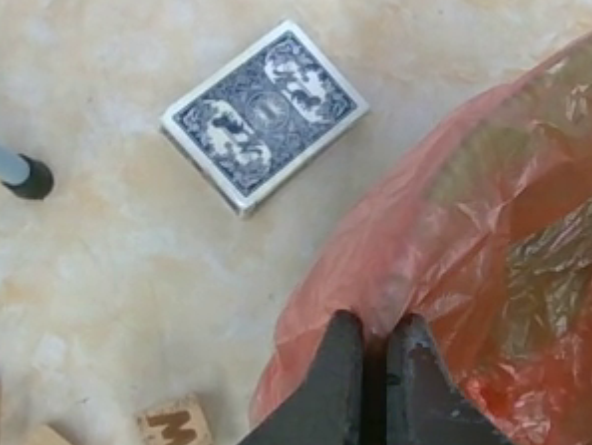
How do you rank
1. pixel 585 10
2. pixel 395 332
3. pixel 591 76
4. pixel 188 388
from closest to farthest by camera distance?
pixel 395 332
pixel 591 76
pixel 188 388
pixel 585 10

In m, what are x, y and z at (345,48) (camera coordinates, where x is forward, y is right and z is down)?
(0.485, 0.029, -0.097)

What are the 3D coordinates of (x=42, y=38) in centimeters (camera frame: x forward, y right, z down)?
(45.7, -12.9, -9.4)

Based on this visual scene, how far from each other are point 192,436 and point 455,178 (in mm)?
279

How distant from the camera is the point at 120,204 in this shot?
0.44 metres

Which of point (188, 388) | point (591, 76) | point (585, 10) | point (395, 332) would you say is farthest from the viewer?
point (585, 10)

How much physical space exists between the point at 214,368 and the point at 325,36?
192 mm

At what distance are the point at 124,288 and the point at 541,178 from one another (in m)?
0.31

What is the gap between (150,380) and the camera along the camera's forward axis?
42.4 centimetres

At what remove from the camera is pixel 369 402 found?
11.5 cm

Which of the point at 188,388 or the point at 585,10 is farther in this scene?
the point at 585,10

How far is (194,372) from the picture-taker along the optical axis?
0.43m

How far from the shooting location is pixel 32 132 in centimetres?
44.4

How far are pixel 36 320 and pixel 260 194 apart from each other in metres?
0.12

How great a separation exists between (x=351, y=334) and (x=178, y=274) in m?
0.31

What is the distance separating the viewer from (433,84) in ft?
1.60

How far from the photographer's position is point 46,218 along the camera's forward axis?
435 mm

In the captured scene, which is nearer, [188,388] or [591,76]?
[591,76]

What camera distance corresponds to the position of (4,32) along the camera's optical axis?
0.45m

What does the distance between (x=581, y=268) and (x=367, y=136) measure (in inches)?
8.32

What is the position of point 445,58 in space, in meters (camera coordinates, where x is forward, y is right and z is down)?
(0.494, 0.087, -0.095)

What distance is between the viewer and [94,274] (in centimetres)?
43.2
